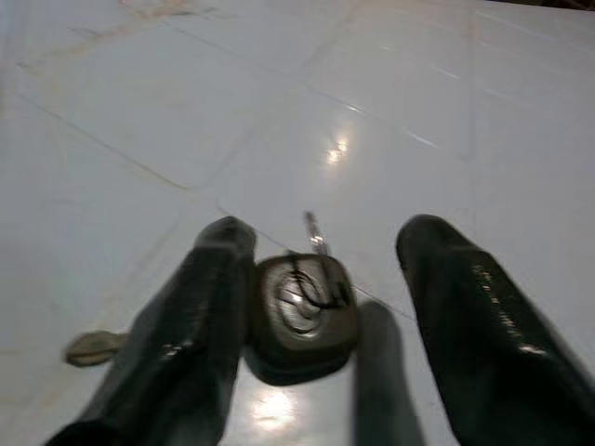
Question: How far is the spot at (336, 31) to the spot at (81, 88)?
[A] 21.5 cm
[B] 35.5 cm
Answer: [A]

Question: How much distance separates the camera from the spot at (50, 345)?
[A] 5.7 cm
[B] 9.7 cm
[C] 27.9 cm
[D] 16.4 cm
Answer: [B]

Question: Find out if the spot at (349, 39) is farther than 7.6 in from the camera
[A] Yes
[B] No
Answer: [A]

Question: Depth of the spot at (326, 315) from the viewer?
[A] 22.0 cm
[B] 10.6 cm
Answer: [B]

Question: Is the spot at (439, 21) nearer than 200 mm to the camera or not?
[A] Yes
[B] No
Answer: [B]

